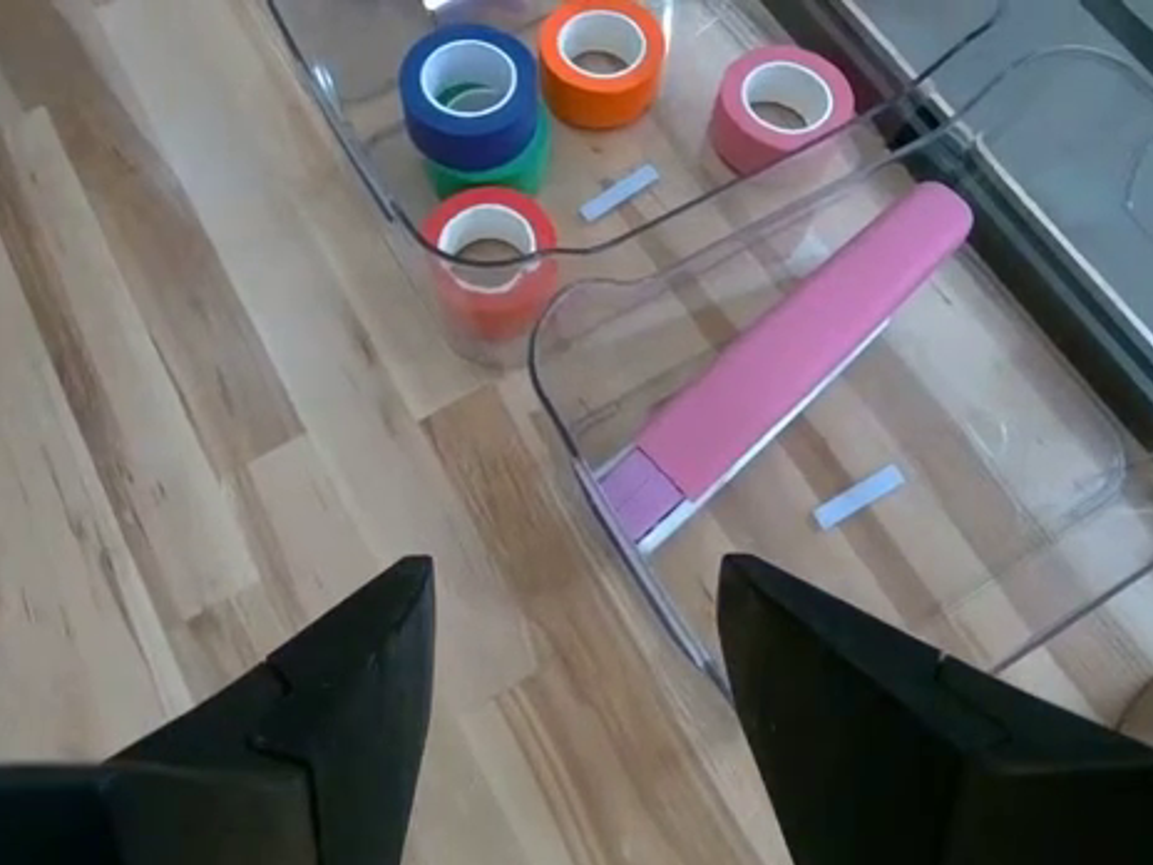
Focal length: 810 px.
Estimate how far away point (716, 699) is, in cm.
32.0
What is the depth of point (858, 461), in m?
0.35
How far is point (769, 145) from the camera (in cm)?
37.4
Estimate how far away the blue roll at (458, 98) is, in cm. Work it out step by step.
Actual size: about 6.0 cm
Edges: (401, 98), (537, 98)
Size in pixels = 537 - 401 = 136 px
Distance from the camera = focal length * actual size / size in pixels = 810 * 6.0 / 136 = 35.7 cm
